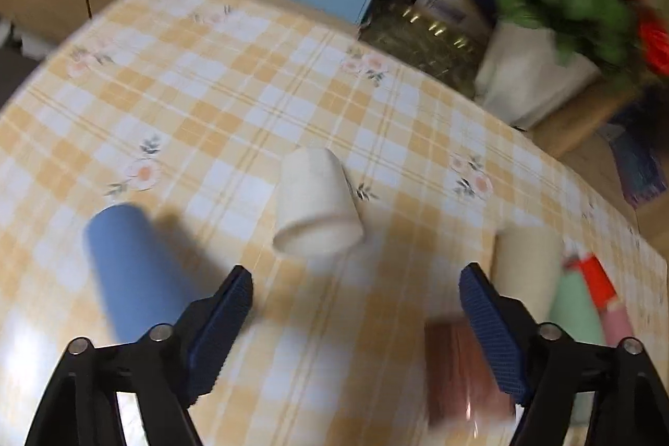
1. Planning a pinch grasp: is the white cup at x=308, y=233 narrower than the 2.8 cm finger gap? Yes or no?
no
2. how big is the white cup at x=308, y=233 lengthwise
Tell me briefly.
Along its longest axis, the white cup at x=308, y=233 measures 8.5 cm.
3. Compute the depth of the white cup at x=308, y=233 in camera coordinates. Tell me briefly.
The estimated depth of the white cup at x=308, y=233 from the camera is 25.6 cm.
